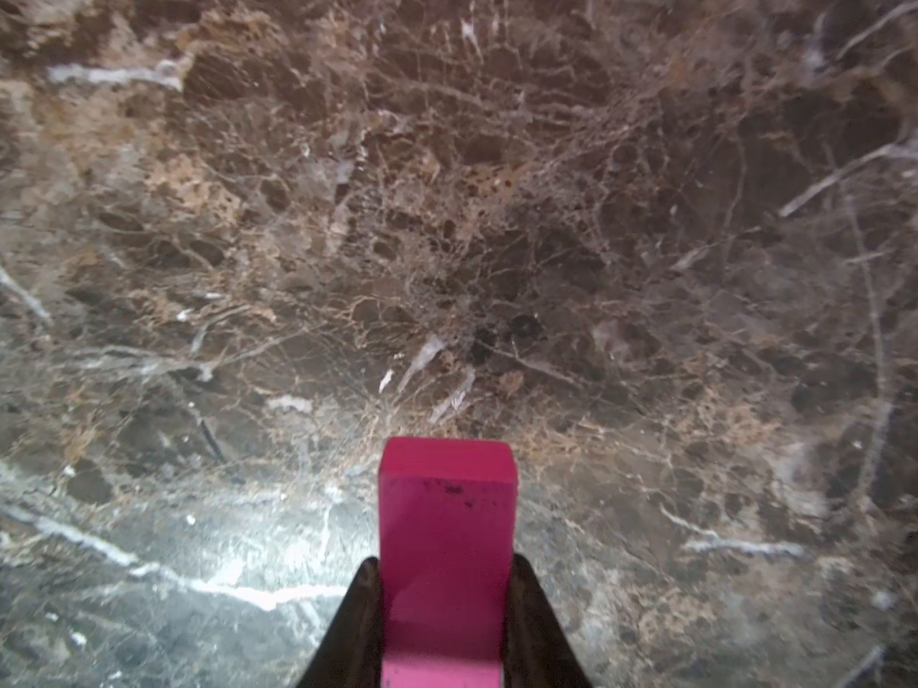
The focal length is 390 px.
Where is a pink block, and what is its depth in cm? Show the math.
Pixel: (445, 481)
Endpoints: (380, 562), (510, 562)
Apparent span = 510 − 380 = 130 px
Actual span ≈ 2.7 cm
Distance from the camera = focal length × actual span ÷ apparent span = 390 × 2.7 ÷ 130 = 8.1 cm
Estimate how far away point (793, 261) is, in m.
0.14
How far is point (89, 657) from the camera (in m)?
0.15
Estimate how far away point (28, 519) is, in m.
0.14
